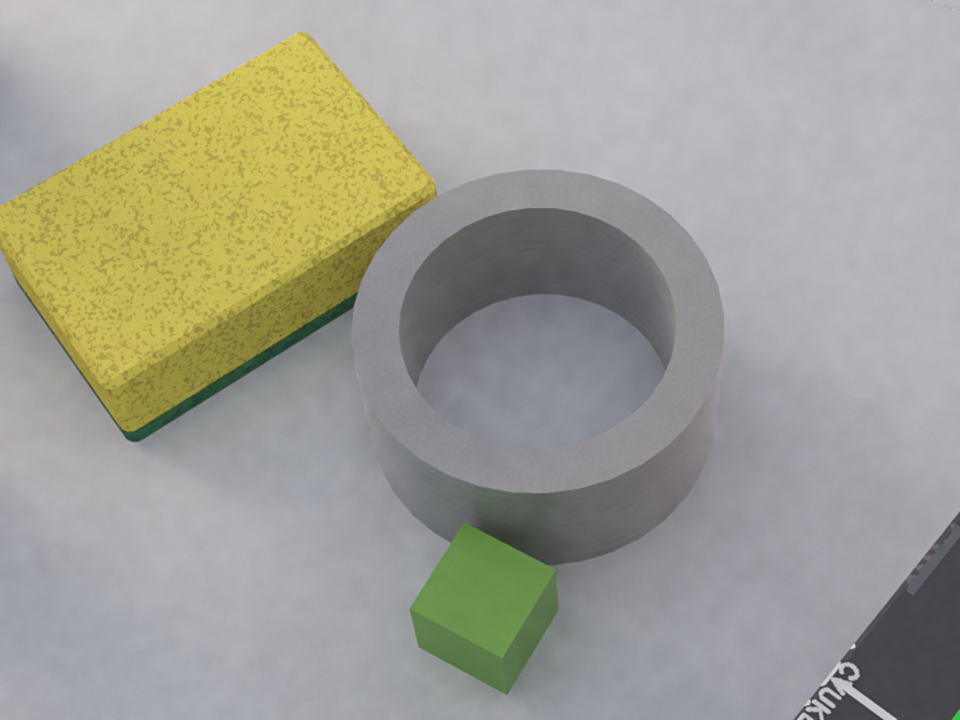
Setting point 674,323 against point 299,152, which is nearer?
point 674,323

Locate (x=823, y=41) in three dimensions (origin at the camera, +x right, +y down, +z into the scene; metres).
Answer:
(0.111, -0.103, 0.662)

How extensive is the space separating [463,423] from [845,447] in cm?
11.1

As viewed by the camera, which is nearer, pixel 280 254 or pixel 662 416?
pixel 662 416

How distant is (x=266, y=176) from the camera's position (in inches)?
23.81

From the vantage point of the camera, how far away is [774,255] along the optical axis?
624 millimetres

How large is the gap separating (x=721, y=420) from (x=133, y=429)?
0.562ft

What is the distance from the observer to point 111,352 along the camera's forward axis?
0.579 m

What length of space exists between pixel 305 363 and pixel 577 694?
132mm

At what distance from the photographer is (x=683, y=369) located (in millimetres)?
553

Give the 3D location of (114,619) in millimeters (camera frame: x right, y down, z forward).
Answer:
(-103, 73, 579)

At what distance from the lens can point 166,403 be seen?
0.598 m

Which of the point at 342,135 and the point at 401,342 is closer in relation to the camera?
the point at 401,342

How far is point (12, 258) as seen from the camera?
0.598 m

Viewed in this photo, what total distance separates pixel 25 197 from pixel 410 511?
147mm

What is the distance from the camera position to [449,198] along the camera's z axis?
0.583 metres

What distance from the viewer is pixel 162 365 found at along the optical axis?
1.908 feet

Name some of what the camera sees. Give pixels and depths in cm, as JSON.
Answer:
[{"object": "block", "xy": [485, 608], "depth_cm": 54.3}, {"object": "sponge", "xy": [212, 233], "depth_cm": 59.6}]
